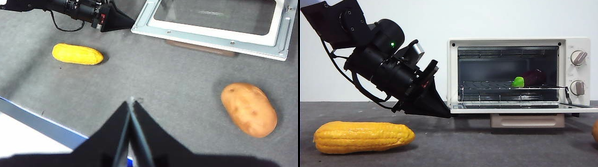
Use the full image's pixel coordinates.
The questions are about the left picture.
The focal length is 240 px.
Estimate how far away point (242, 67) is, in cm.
45.0
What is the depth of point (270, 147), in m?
0.373
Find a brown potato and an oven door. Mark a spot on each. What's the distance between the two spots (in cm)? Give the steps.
Brown potato: pixel (249, 109), depth ≈ 35.6 cm
Oven door: pixel (217, 19), depth ≈ 51.7 cm
Difference across the image ≈ 16.0 cm
Depth difference = 51.7 − 35.6 = 16.1 cm
Total distance = √(difference across the image² + depth difference²) = √(16.0² + 16.1²) = 22.7 cm
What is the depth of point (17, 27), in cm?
72.2
